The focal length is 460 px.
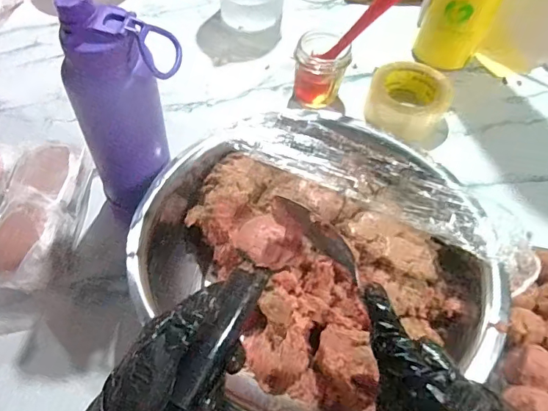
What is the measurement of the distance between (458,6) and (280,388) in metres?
0.564

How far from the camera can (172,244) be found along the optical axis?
528 millimetres

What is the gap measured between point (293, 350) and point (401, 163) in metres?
0.229

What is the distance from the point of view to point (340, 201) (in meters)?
0.497

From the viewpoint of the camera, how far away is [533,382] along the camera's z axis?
19.79 inches

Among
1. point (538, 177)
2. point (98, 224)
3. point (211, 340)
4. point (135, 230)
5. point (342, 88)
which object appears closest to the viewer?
point (211, 340)

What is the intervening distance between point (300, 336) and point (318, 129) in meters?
0.231

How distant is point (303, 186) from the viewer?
50.6cm

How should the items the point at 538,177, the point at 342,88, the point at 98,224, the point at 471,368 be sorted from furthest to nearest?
1. the point at 342,88
2. the point at 538,177
3. the point at 98,224
4. the point at 471,368

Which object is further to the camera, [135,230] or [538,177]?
[538,177]

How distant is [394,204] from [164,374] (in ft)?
1.000

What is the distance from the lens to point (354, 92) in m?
0.750

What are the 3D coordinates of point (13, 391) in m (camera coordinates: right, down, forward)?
(-0.280, 0.202, 0.464)

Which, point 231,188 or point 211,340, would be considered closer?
point 211,340

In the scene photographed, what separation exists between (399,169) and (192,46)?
1.440 ft

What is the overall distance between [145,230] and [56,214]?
0.143 meters

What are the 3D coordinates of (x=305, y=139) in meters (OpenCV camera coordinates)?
(0.033, -0.077, 0.545)

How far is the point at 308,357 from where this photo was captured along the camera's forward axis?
0.483m

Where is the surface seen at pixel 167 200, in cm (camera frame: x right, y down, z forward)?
(-12.7, -0.6, 53.3)

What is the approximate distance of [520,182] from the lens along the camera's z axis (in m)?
0.663

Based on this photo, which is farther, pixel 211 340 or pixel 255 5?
pixel 255 5

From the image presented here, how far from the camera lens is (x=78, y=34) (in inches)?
14.51

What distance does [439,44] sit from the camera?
0.733m
